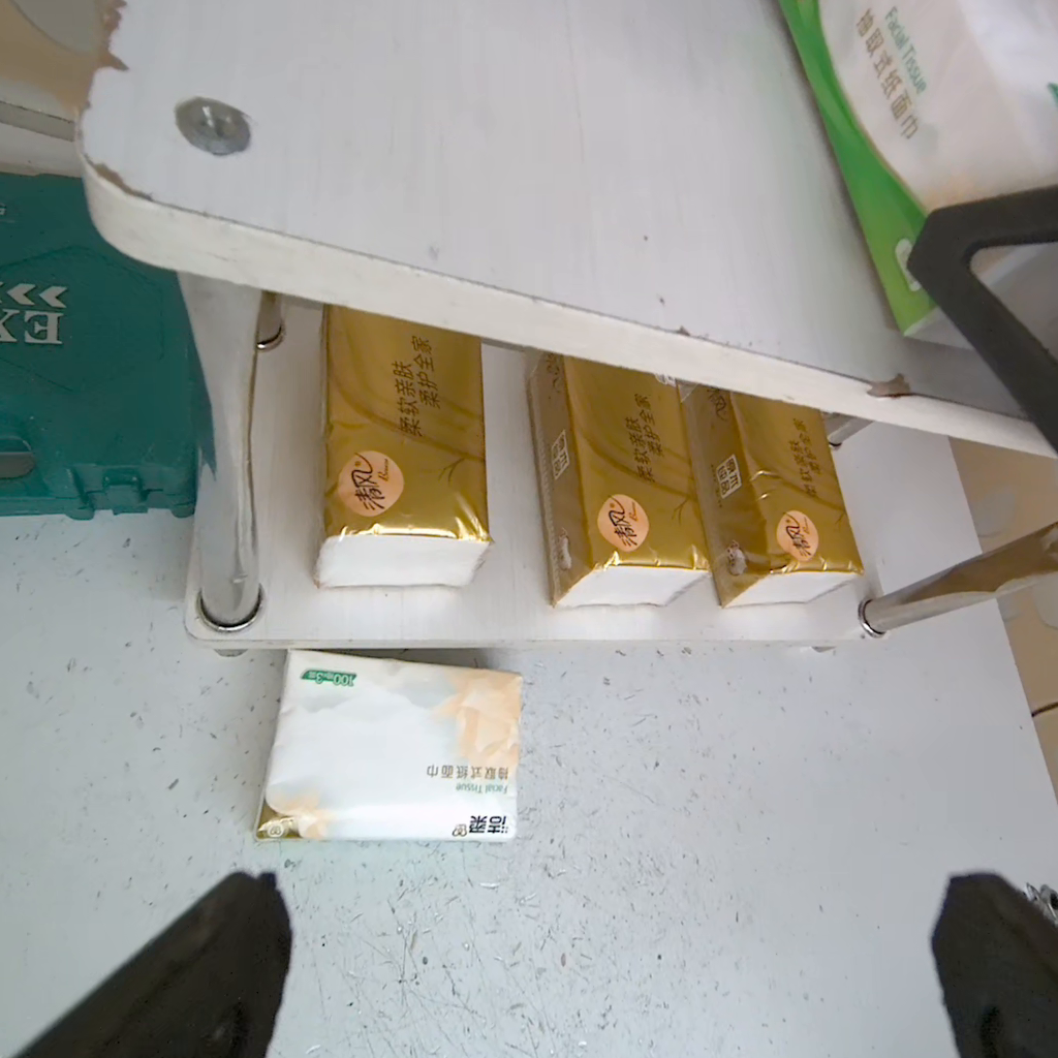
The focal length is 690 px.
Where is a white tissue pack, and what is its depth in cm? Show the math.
Location: (394, 761)
Endpoints: (274, 744), (517, 757)
Span in the image = sqrt((517 - 274)^2 + (757 - 744)^2) = 243 px
Actual span: about 12.8 cm
Depth = focal length * actual span / span in the image = 690 * 12.8 / 243 = 36.3 cm
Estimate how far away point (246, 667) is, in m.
0.405
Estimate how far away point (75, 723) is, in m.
0.360
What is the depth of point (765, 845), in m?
0.517
